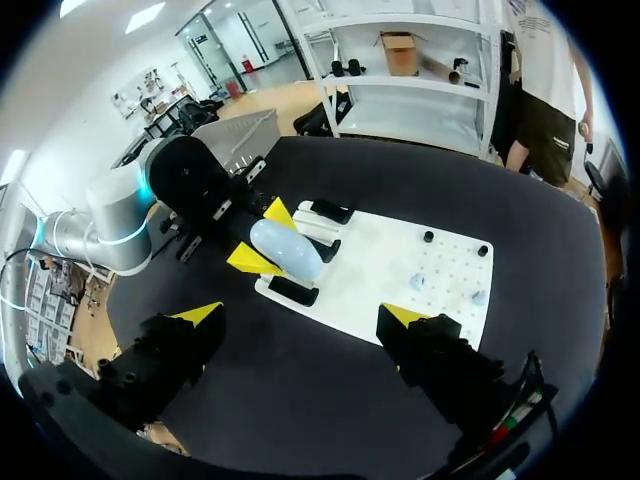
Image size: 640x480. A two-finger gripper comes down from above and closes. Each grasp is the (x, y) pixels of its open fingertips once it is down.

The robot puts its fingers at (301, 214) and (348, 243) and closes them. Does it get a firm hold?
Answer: No

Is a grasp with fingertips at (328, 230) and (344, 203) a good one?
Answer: Yes

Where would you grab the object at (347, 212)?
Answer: [[328, 227], [340, 204]]

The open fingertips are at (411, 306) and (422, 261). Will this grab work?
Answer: Yes

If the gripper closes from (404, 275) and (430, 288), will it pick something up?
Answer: Yes

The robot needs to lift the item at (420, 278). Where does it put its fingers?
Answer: [[412, 295], [421, 270]]

